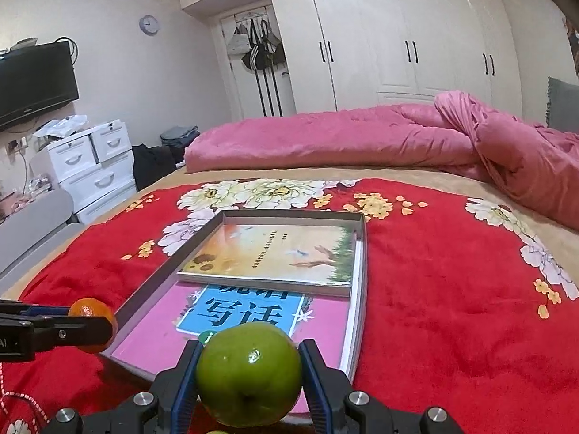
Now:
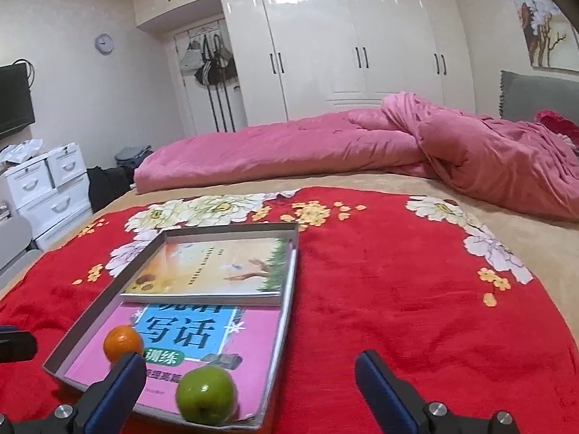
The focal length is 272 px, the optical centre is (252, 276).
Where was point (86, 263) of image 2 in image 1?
[136, 239]
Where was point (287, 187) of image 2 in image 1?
[346, 176]
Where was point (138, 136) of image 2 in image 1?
[183, 116]
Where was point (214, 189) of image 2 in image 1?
[269, 172]
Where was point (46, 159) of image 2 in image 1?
[90, 134]
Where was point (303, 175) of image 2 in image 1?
[359, 166]
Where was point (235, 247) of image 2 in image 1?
[299, 232]
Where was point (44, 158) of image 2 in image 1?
[88, 134]
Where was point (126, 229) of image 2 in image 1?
[179, 206]
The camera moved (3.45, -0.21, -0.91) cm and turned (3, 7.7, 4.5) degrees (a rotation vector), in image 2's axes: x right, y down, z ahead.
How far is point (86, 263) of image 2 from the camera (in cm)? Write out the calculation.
Same point in image 1: (136, 239)
Lens distortion: too large to triangulate
Depth ≈ 43.5 cm
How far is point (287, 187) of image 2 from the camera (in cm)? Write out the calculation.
Same point in image 1: (346, 176)
Lens distortion: too large to triangulate
Depth ≈ 63.1 cm
